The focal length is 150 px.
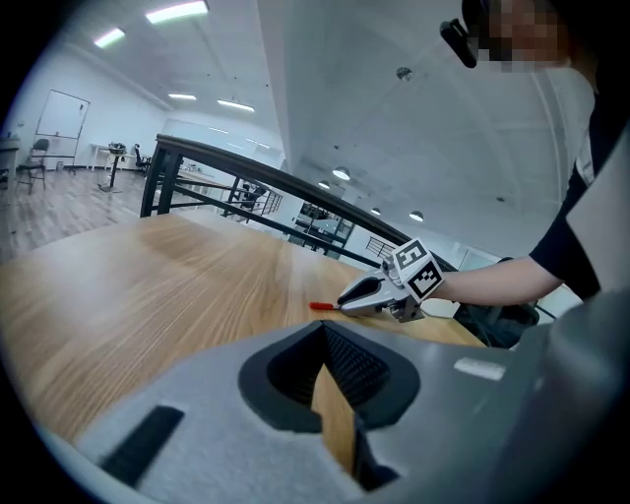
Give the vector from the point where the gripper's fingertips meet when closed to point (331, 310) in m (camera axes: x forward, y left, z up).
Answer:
(0.162, -0.013, -0.066)

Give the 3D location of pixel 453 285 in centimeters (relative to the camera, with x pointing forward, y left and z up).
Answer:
(22.3, -25.3, -7.2)

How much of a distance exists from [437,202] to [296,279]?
625.7 centimetres

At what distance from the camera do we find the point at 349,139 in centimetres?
367.0

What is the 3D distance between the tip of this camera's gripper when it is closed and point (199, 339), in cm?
13.6

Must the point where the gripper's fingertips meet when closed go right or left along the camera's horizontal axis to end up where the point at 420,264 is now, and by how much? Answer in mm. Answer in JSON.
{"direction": "right", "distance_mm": 148}

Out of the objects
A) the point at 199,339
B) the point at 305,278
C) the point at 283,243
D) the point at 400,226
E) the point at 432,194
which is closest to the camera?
the point at 199,339

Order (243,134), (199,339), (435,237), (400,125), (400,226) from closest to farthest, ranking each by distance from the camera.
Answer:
(199,339), (400,125), (243,134), (435,237), (400,226)

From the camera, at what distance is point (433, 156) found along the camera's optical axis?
9.193ft

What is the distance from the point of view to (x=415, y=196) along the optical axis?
5.038 metres

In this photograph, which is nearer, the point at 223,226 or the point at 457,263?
the point at 223,226

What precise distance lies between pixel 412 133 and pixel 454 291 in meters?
3.966

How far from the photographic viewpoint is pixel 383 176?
495.8cm

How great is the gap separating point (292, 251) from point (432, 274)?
1.358ft

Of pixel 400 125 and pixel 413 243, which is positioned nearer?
pixel 413 243

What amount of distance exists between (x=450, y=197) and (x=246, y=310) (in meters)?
5.916

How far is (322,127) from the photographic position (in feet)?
11.546

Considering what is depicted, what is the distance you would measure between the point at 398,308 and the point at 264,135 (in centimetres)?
538.0

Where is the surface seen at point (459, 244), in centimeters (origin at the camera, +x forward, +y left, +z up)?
(414.7, -493.7, 14.1)

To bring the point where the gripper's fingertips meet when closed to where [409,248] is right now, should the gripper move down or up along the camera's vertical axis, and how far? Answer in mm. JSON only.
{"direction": "up", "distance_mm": 53}

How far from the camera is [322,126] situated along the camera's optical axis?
346.9 cm

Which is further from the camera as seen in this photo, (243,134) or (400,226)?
(400,226)

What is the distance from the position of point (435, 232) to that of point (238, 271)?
21.863 ft

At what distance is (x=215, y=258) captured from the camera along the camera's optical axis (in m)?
0.256

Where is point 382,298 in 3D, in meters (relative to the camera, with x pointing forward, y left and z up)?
(0.242, -0.109, -0.088)

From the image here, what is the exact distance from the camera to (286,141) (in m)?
2.929

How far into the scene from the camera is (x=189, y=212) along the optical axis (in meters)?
0.403
